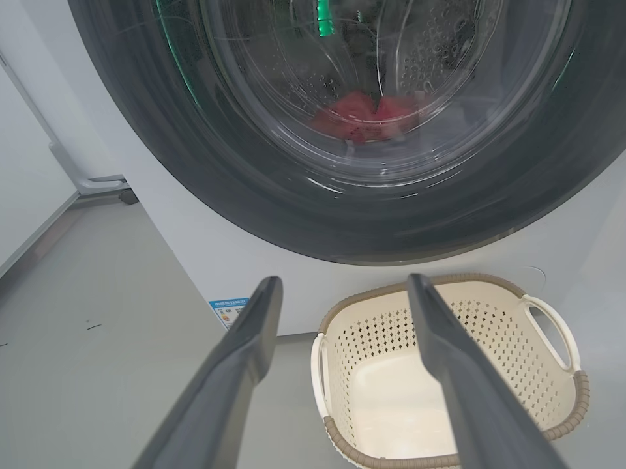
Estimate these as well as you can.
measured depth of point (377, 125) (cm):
38.4
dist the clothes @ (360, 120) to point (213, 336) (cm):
45.8
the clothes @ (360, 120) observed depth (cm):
38.6
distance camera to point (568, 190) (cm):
29.2
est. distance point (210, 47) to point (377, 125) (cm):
19.7
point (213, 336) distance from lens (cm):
60.6
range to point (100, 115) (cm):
31.7
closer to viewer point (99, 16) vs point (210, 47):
point (99, 16)
